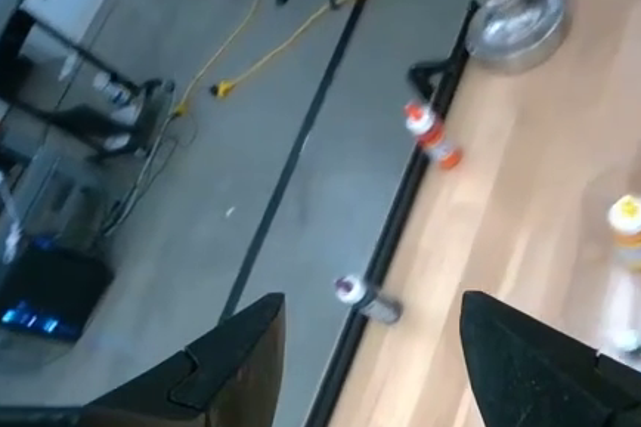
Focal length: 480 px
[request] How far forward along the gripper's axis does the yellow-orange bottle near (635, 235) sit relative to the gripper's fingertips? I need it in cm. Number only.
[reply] 27.5
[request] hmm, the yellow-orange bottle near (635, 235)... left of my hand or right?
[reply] right
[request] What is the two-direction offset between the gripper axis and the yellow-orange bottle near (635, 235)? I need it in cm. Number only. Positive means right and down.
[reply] 24.0, 8.1
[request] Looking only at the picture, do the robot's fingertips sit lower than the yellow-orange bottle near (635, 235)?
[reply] yes
